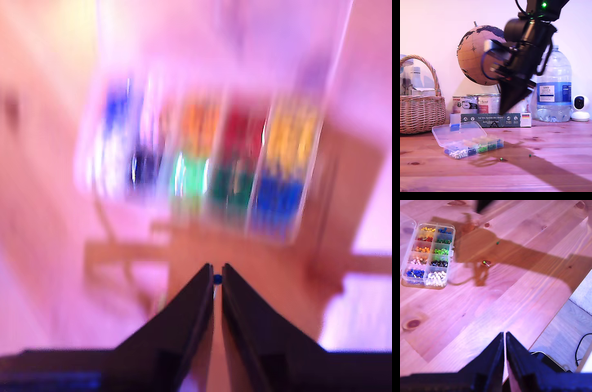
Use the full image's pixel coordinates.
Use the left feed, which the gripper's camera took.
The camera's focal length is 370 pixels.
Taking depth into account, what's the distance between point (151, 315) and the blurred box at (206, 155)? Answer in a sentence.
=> It's about 0.097m.
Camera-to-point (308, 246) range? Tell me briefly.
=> Close to 0.198m.
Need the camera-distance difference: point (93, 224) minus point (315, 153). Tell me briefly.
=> 0.035m farther.
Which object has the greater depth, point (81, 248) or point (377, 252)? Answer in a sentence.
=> Point (81, 248) sits farther back.
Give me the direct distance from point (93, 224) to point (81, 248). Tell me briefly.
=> Roughly 0.016m in a straight line.
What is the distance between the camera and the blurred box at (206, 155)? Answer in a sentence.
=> It's about 0.201m away.
